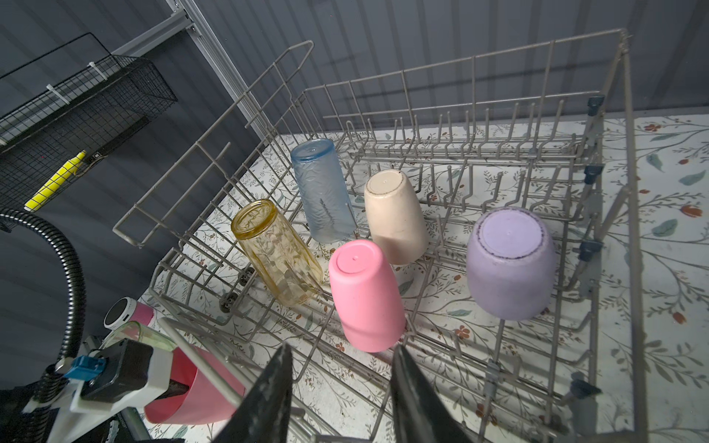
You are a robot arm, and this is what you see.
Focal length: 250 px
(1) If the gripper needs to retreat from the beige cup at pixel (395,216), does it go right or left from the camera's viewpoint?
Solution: left
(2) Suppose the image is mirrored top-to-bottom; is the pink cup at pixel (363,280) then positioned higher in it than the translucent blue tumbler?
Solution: yes
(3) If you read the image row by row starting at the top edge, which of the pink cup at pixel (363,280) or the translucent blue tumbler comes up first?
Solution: the translucent blue tumbler
